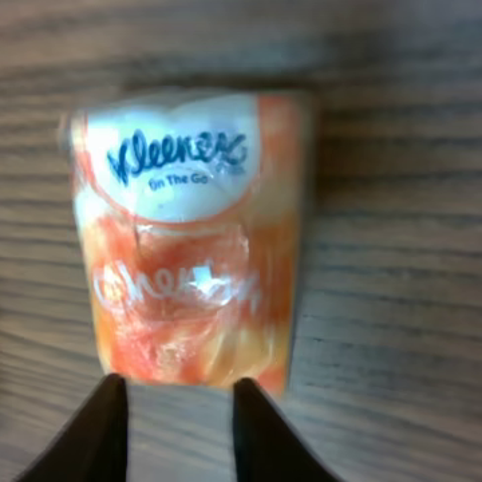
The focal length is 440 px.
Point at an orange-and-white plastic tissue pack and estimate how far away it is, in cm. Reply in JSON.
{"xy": [190, 155], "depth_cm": 8.5}
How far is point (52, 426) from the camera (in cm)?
18.3
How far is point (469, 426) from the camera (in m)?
0.130
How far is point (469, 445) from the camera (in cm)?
13.3
